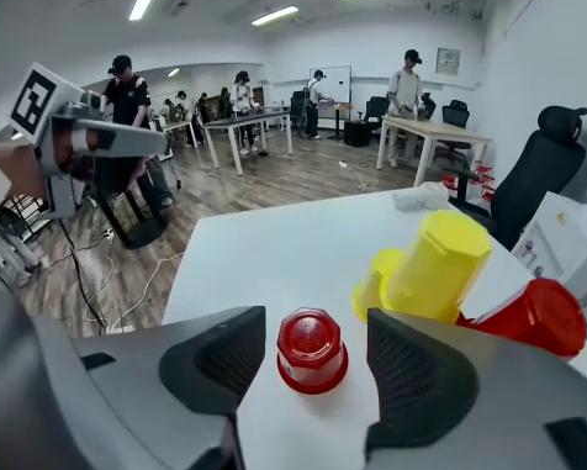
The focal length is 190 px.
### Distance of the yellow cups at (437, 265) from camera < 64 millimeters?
no

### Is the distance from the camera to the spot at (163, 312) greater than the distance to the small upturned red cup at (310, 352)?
yes

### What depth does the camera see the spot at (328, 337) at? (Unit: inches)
5.2 inches

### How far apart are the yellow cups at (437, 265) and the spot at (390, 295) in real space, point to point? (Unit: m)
0.056 meters

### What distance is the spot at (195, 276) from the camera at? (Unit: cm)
28.9 centimeters

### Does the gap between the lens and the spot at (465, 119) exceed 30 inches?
yes

